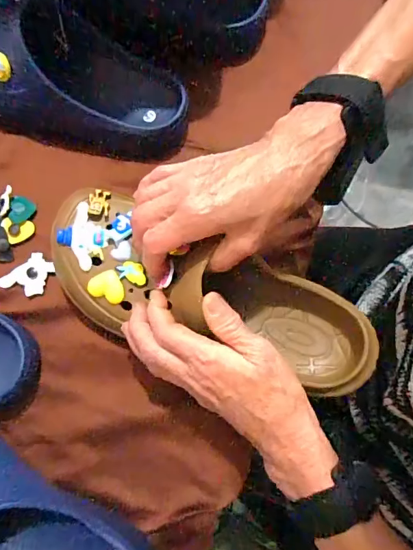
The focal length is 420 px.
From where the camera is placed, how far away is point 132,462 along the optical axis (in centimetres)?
36.2

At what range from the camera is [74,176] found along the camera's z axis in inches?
17.15

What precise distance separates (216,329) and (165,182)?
0.115m

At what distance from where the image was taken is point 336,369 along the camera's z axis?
1.185 ft

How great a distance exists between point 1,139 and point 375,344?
1.389ft

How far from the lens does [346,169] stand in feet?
1.029

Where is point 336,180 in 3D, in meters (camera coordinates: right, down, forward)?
(0.098, -0.070, 0.321)

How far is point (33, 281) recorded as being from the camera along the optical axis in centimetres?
40.0

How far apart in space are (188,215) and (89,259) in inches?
4.87

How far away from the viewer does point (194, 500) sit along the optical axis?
35.1 cm

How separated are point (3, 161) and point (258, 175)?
0.304 m

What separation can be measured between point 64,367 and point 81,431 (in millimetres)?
60

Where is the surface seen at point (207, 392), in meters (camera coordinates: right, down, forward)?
(0.000, 0.085, 0.293)

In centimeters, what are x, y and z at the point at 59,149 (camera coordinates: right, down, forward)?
(-15.5, -13.0, 44.1)

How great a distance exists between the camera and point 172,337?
0.967 ft

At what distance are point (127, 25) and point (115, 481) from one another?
429mm

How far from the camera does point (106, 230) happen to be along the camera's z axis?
0.357m

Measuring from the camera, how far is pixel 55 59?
408 millimetres
